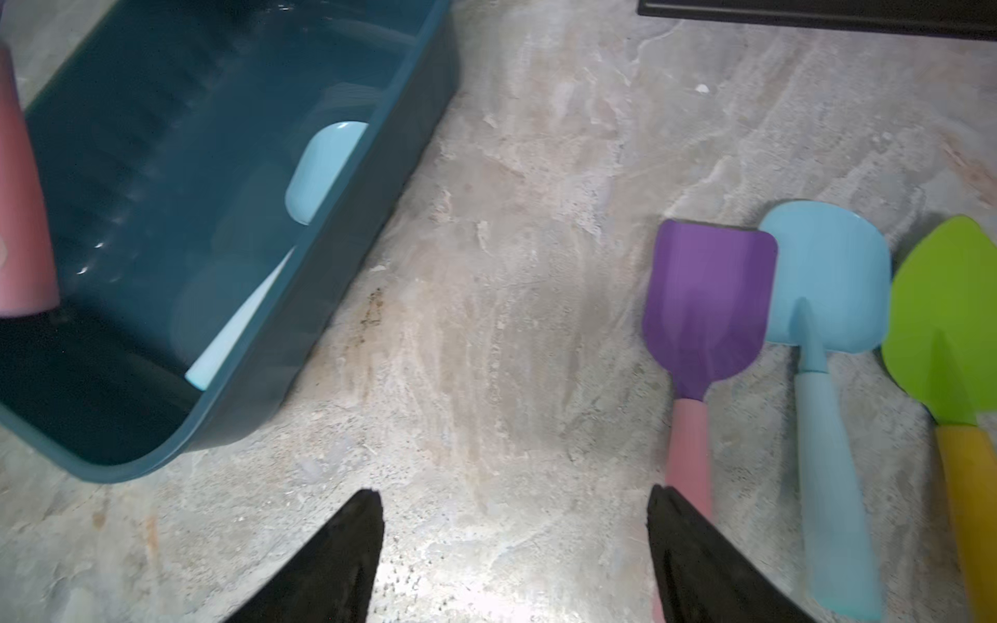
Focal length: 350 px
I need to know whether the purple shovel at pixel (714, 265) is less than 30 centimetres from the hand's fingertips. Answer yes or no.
yes
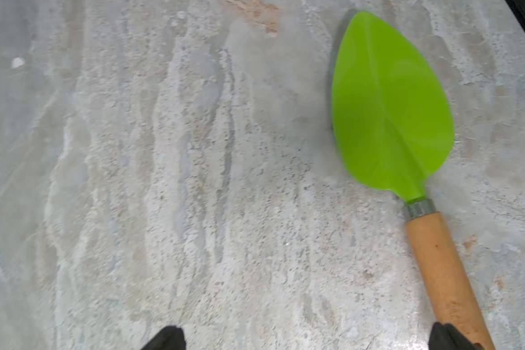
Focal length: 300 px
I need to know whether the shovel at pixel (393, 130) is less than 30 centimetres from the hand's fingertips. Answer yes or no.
yes
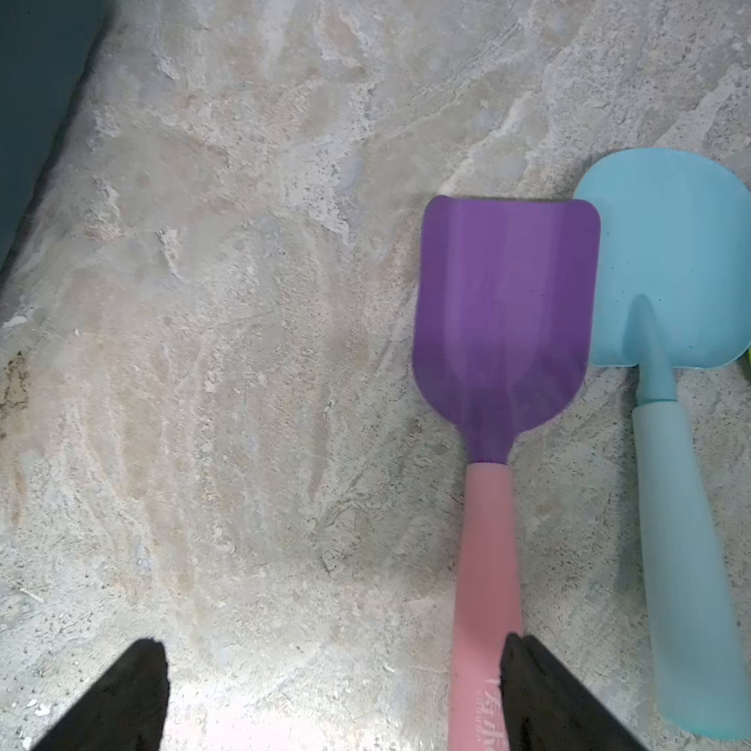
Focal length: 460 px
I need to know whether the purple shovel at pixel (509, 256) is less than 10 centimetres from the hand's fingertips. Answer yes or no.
no
